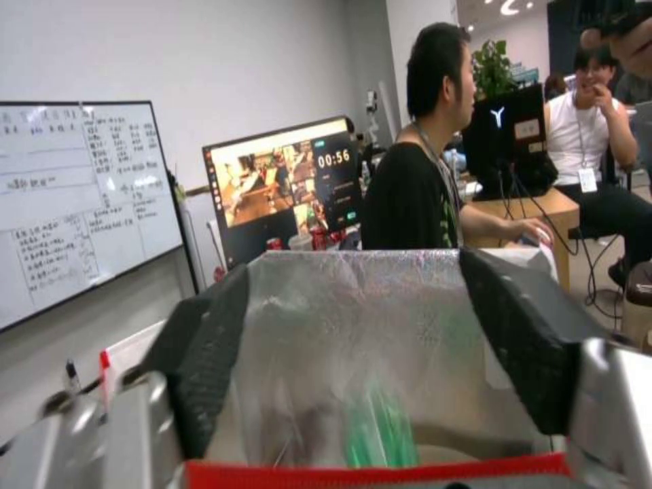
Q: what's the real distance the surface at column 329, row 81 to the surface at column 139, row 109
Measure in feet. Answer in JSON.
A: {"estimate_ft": 11.2}
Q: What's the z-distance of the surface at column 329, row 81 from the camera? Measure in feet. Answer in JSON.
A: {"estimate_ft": 17.1}
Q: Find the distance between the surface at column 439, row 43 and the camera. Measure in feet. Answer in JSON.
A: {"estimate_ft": 3.0}
